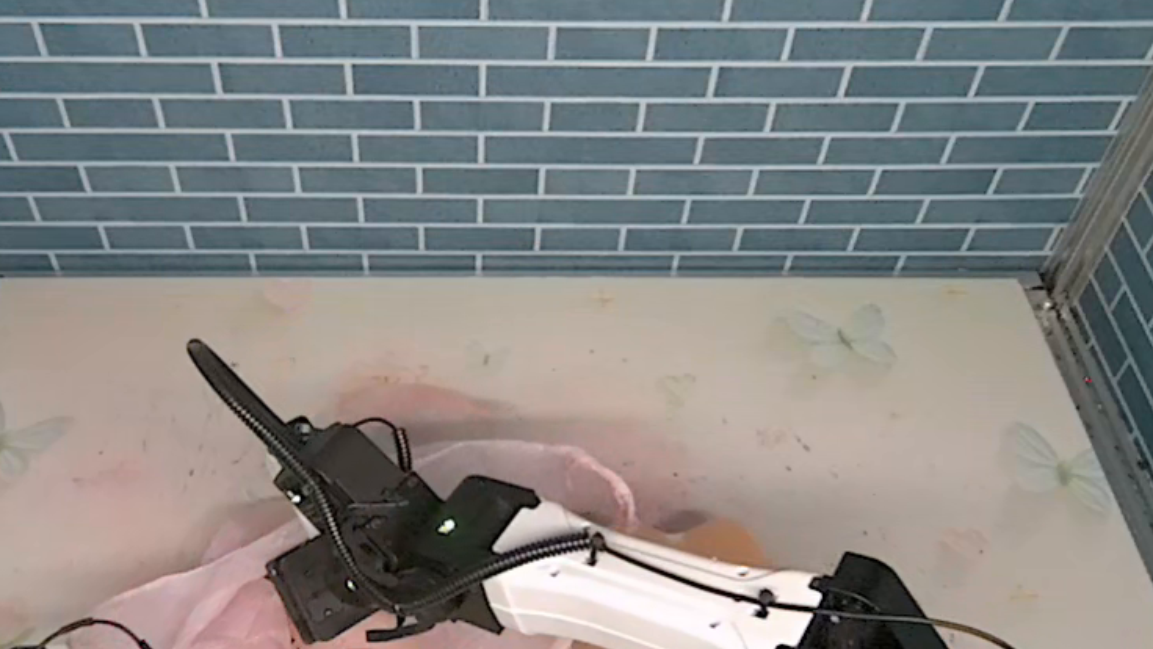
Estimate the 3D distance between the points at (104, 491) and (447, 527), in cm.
52.5
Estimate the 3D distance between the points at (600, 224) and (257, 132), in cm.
36.8
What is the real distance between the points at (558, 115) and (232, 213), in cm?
36.0
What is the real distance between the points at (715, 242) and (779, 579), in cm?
72.4
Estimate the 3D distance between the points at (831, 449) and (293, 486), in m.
0.614
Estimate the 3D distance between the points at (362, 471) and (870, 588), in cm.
30.0
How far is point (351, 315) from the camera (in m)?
1.219
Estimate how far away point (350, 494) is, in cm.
68.9
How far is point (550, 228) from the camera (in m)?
1.220
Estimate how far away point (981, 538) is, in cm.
103.9
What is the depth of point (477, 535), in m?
0.663
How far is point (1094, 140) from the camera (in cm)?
114.1
